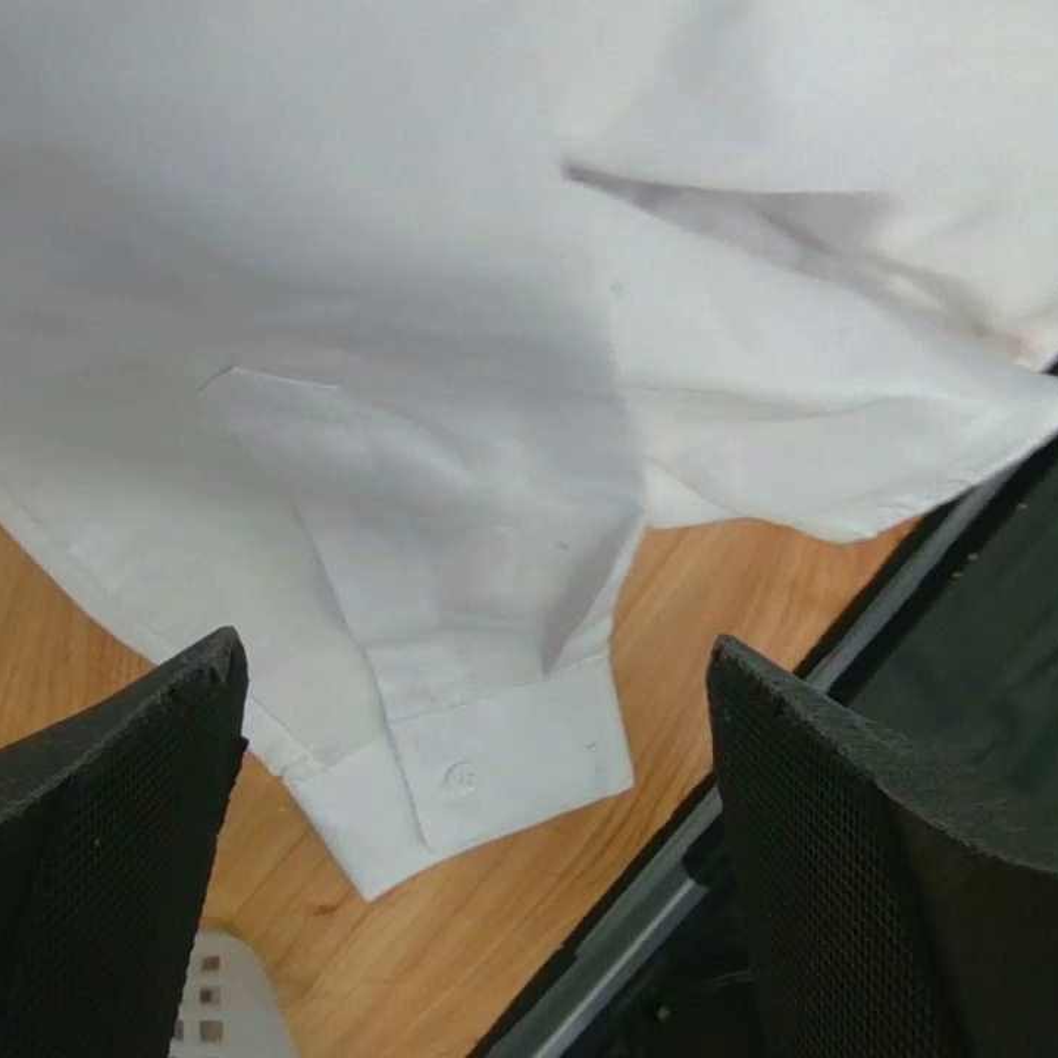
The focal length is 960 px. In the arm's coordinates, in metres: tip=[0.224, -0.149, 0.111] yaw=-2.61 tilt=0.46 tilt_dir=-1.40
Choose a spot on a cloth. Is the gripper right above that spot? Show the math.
Cloth: pixel (357, 299)
Going straight down, the gripper lands at: (411, 446)
Error right in the image: about -0.011 m
Error up in the image: about 0.038 m
Image right, in the arm's axes = (cos(yaw), sin(yaw)) = (cos(-2.61), sin(-2.61)) = (-0.862, -0.507)
Image up, in the arm's axes = (-sin(yaw), cos(yaw)) = (0.507, -0.862)
Move = error right * image right + error up * image up = -0.011 * (-0.862, -0.507) + 0.038 * (0.507, -0.862) = (0.029, -0.027) m
Target = tip + move = (0.224, -0.149) + (0.029, -0.027) = (0.253, -0.176) m
Length of the move = sqrt(0.029^2 + (-0.027)^2) = 0.040 m
Lined up (within 0.02 m)? 0.040 >= 0.02, so no
